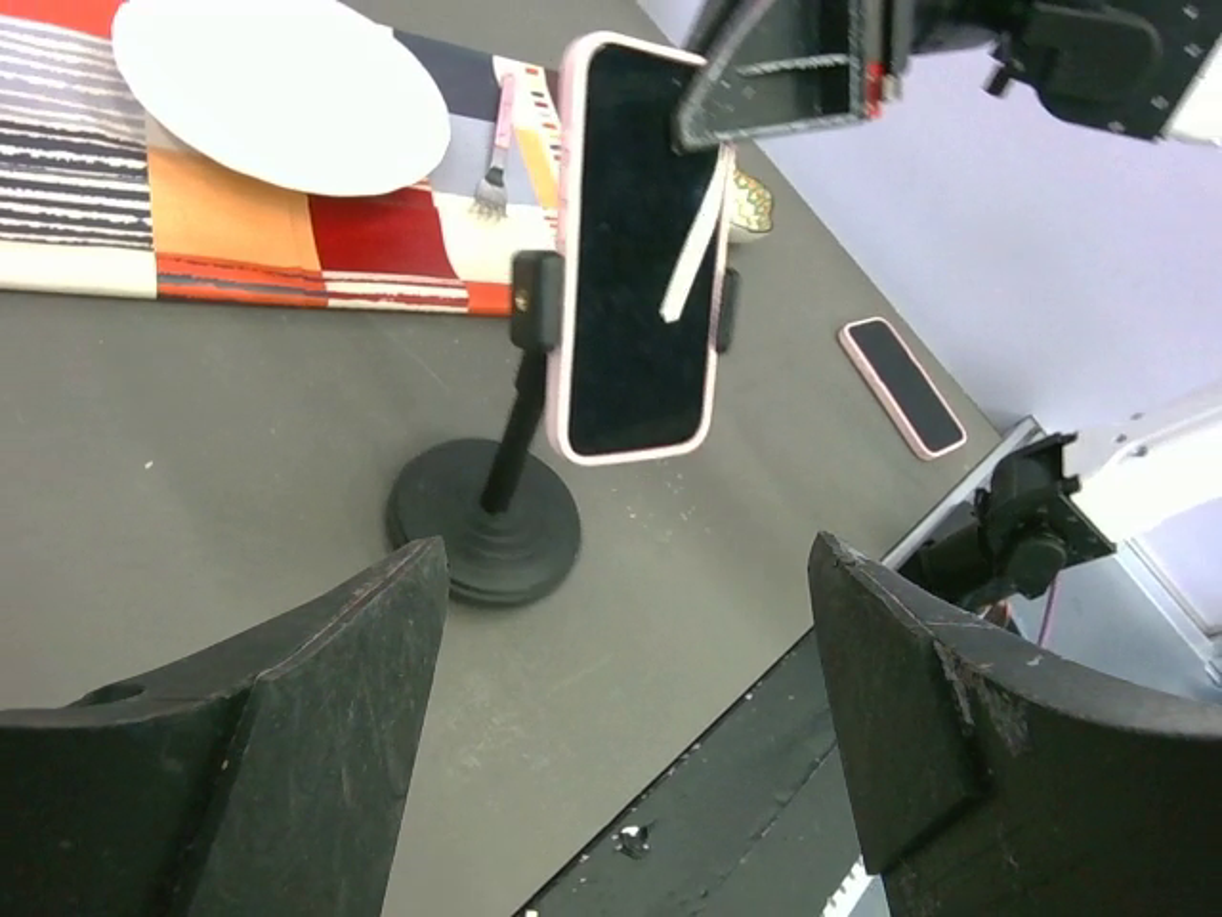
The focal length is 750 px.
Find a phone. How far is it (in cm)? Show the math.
Location: (642, 205)
Edges: (632, 459), (650, 43)
Size in the image = sqrt((650 - 632)**2 + (459 - 43)**2) = 416 px
Real size ~ 15.1 cm
Depth = focal length * real size / size in the image = 750 * 15.1 / 416 = 27.2 cm
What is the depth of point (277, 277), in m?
0.450
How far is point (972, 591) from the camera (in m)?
0.558
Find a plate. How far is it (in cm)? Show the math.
Location: (298, 94)
Edges: (136, 98), (442, 98)
Size in the image = 442 - 136 = 306 px
Real size ~ 20.4 cm
Depth = focal length * real size / size in the image = 750 * 20.4 / 306 = 50.0 cm
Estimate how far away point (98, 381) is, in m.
0.384
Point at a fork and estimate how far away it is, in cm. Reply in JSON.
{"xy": [489, 201], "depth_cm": 58.3}
